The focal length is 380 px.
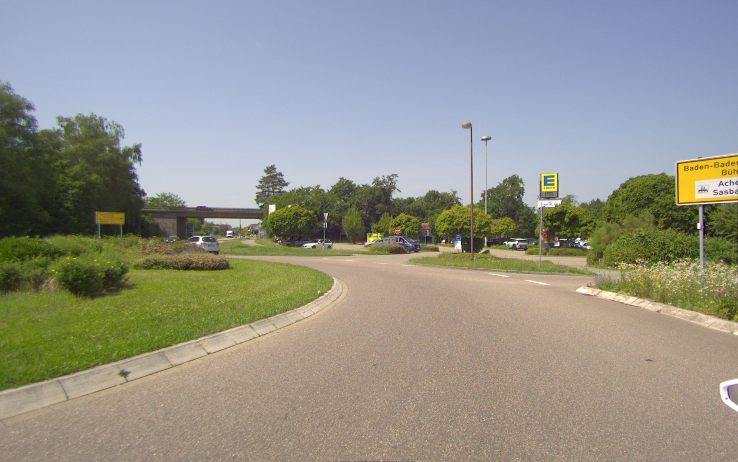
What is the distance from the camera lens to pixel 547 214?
38813 mm

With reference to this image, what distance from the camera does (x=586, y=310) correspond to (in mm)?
7806

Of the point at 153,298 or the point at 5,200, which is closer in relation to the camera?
the point at 153,298

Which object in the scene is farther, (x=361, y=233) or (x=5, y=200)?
(x=361, y=233)

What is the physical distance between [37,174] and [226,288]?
2104 inches

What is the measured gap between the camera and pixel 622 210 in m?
20.4

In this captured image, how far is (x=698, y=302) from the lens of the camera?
7829 millimetres

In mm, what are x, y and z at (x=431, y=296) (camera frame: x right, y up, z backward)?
(1432, -1452, -9167)

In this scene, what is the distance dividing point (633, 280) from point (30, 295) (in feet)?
45.3

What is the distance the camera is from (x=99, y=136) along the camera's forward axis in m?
64.3

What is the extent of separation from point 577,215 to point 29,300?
40.4m

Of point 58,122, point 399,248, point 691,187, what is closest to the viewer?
point 691,187

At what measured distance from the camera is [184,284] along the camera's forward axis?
8.96 meters

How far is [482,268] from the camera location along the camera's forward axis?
18.4 metres

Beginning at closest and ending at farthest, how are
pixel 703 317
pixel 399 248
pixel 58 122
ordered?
pixel 703 317
pixel 399 248
pixel 58 122

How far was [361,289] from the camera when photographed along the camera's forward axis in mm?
10407

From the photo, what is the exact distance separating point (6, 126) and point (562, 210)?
6228 cm

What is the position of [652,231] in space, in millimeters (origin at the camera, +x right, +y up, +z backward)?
(14331, 133, -19358)

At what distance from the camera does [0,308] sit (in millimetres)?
5993

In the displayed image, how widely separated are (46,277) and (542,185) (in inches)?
1656

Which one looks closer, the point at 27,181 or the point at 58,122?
the point at 27,181

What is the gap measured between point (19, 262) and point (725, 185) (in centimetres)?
1568

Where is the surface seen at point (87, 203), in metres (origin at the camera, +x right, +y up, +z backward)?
(-41.34, 4.19, -55.04)
